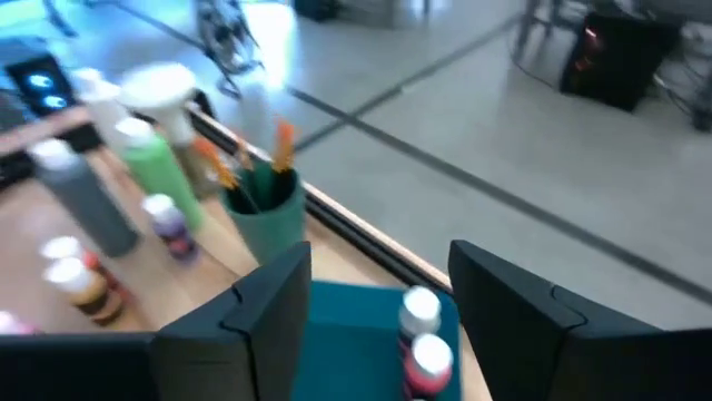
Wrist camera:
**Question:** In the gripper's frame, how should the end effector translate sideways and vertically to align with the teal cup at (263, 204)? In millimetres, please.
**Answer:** Left 116 mm and down 98 mm

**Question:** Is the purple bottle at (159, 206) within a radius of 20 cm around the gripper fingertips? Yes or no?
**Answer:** No

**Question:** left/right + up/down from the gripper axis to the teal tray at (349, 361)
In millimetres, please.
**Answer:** Left 15 mm and down 229 mm

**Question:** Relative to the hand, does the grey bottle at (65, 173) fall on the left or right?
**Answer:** Left

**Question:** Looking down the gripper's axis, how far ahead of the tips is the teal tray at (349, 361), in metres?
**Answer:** 0.189 m

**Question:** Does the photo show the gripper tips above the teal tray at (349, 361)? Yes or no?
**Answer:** Yes

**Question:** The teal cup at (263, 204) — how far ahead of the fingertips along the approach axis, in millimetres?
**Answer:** 292 mm

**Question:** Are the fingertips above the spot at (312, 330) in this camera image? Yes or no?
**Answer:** Yes

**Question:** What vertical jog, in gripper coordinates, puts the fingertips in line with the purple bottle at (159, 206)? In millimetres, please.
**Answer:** Down 92 mm

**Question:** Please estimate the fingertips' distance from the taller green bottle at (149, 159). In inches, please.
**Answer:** 15.0 in

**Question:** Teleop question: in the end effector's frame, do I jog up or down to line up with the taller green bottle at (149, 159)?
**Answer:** Down

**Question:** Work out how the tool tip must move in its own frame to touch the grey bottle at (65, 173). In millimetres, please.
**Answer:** Left 316 mm, down 53 mm and forward 266 mm

